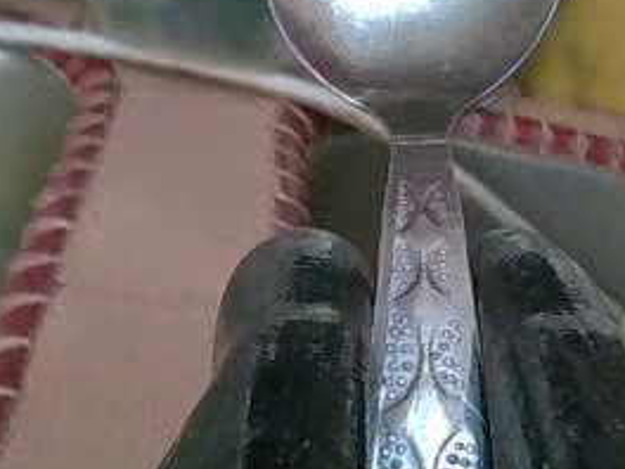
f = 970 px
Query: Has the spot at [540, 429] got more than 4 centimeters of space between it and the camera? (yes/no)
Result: yes
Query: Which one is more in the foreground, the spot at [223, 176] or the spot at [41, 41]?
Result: the spot at [223, 176]
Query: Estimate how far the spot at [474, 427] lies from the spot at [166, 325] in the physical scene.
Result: around 19.4 centimeters
